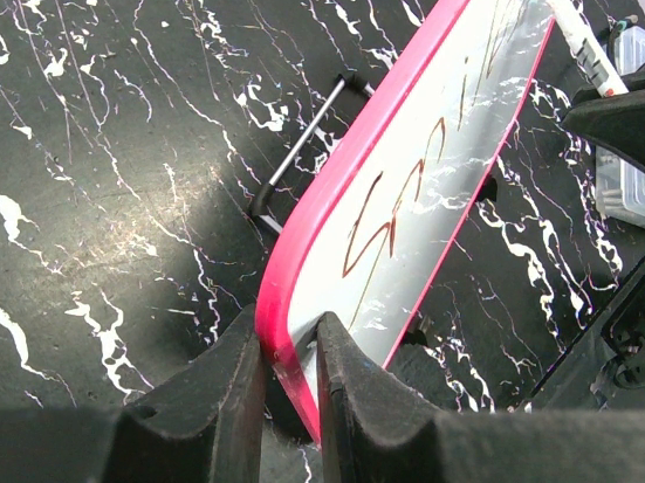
The forward offset of the white marker from the gripper's fingertips along the approach axis is 14.2 cm.
In the left-right direction, the white marker is displaced from the claw by 13.6 cm right.
